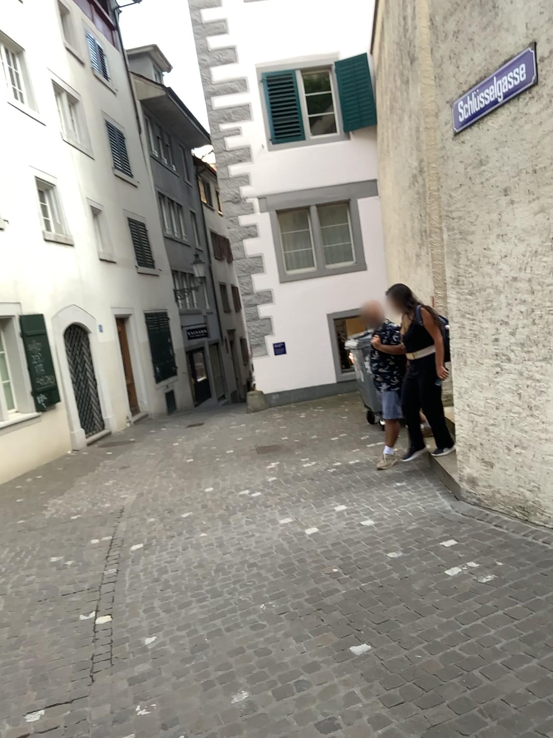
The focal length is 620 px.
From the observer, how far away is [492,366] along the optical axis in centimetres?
387

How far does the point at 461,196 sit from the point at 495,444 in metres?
1.61

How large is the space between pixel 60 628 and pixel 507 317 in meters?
3.32

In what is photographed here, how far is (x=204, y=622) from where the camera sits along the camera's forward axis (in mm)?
3402

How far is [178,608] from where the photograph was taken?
369cm

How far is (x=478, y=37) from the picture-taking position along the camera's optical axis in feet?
12.0

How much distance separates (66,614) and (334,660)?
2123 mm

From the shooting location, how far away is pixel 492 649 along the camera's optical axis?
2461 mm

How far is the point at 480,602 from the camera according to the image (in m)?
2.88

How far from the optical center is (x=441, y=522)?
412 centimetres

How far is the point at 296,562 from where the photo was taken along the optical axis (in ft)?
13.2

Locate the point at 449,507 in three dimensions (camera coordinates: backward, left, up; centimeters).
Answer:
(-434, -123, -103)

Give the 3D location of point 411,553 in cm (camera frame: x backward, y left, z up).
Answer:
(-370, -82, -116)

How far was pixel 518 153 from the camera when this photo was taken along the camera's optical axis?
338 cm

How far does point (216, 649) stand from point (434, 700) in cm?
123

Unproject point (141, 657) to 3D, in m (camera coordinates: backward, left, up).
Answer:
(-3.17, 0.69, -1.53)
